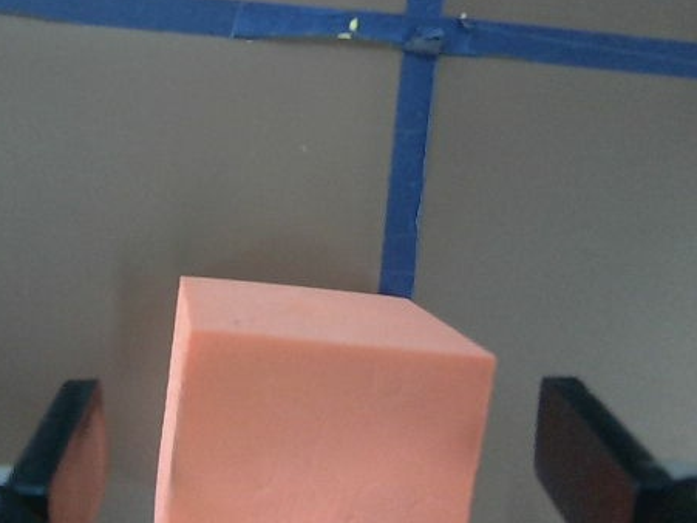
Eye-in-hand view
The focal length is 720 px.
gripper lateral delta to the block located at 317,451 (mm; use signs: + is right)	-1
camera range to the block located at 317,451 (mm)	138
